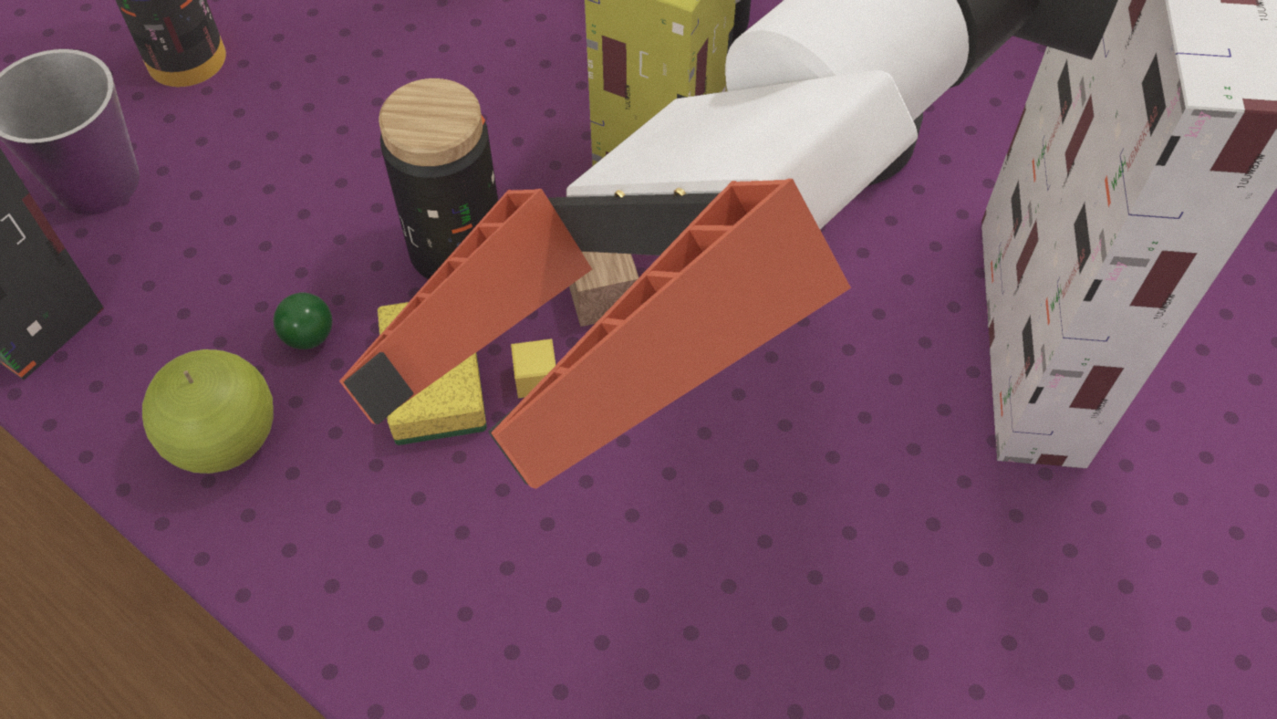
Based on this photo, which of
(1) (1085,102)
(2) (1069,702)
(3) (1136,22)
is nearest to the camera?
(3) (1136,22)

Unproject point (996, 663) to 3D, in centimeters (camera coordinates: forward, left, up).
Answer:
(68.2, -19.9, -16.9)

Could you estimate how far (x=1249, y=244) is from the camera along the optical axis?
0.837 meters

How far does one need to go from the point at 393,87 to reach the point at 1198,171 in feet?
1.932

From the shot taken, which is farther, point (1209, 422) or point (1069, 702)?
point (1209, 422)

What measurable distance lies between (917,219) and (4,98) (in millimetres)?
615

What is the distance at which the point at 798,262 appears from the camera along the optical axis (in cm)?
31.2

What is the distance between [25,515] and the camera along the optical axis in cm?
140.8

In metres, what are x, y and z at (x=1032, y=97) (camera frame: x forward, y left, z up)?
(0.736, -0.236, 0.157)

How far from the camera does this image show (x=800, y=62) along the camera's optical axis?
14.96 inches

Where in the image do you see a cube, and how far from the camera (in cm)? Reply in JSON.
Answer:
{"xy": [532, 364], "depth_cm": 75.6}

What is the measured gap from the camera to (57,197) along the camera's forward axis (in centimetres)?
83.7

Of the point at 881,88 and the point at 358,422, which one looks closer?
the point at 881,88

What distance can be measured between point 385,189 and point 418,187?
143 mm

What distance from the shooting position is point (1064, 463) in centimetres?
74.4

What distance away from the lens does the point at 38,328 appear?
2.517ft

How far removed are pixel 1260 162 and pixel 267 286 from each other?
0.592 meters

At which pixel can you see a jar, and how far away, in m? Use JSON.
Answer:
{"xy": [437, 167], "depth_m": 0.719}

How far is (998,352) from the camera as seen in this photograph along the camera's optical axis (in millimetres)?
768
